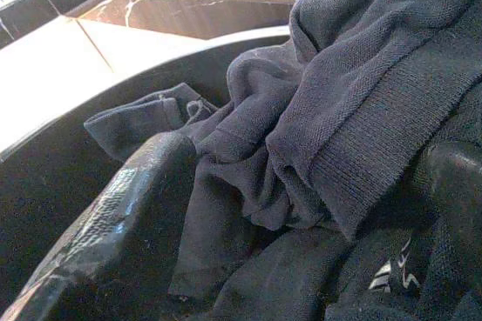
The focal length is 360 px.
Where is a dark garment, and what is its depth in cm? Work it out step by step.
Pixel: (120, 128)
Edge pixels: (98, 143), (196, 92)
Span in the image = √((196 − 98)² + (143 − 92)²) = 110 px
Actual span ≈ 7.3 cm
Distance from the camera = focal length × actual span / span in the image = 360 × 7.3 / 110 = 23.9 cm
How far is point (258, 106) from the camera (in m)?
0.164
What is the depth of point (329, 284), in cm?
15.7
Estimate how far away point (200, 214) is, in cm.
18.0
